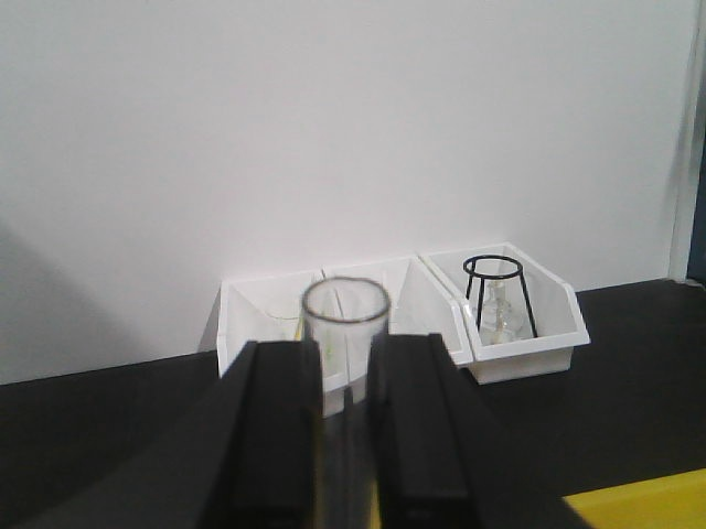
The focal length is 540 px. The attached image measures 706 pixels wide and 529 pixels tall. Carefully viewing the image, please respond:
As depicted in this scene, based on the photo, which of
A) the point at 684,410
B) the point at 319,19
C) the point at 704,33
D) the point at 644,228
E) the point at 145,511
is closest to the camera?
the point at 145,511

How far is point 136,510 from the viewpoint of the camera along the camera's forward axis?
0.063 m

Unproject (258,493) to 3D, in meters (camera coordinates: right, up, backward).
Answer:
(-0.011, -0.034, -0.074)

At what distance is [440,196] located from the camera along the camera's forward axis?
87.6 cm

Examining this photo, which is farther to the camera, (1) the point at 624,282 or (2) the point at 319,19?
(1) the point at 624,282

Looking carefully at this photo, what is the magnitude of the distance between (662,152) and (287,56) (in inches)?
25.39

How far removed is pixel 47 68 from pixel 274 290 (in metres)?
0.436

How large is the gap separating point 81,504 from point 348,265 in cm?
82.3

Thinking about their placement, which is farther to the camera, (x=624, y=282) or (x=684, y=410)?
(x=624, y=282)

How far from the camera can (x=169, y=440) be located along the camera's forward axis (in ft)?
0.263

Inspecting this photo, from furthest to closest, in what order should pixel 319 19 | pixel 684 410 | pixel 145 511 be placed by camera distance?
pixel 319 19 → pixel 684 410 → pixel 145 511

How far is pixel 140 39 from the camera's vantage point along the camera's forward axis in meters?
0.723

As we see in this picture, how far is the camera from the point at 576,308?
2.420 feet

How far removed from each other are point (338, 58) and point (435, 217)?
293 millimetres

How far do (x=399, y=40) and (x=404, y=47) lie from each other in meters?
0.013

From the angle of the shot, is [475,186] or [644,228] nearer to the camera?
[475,186]

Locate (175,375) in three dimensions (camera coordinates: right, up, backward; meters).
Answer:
(-0.249, -0.199, -0.827)

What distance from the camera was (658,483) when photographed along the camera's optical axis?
1.721 ft

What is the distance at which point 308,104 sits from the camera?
2.590 ft

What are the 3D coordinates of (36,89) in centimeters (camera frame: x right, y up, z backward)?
(-39.9, 20.3, -72.0)

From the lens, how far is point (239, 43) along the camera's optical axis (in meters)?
0.747

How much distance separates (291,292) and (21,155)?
1.390ft

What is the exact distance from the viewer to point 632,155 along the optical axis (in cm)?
91.5
